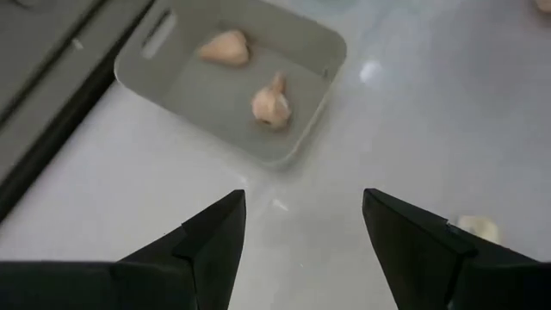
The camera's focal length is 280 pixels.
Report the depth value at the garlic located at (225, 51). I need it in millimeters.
310
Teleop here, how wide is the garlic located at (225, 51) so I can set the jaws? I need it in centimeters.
3.3
